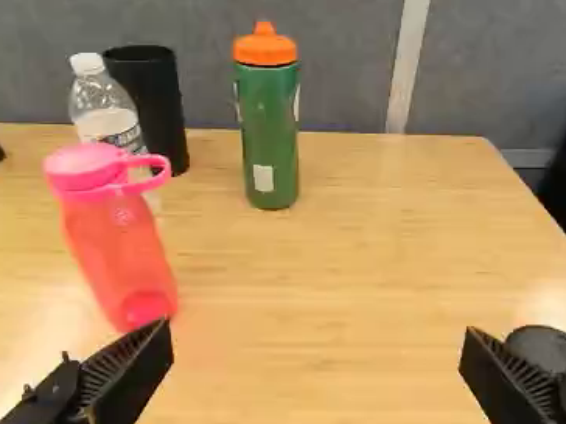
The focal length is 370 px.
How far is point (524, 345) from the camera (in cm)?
34.9
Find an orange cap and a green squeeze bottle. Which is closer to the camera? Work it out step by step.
Orange cap: at (265, 50), depth ≈ 38.7 cm
Green squeeze bottle: at (268, 139), depth ≈ 44.1 cm
Compare the depths: 38.7 < 44.1
Closer: orange cap
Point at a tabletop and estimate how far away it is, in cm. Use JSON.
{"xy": [347, 379], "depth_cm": 32.1}
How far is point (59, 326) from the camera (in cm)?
35.3
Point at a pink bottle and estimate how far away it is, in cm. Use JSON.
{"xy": [120, 241], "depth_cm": 28.3}
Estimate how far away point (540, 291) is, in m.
0.408
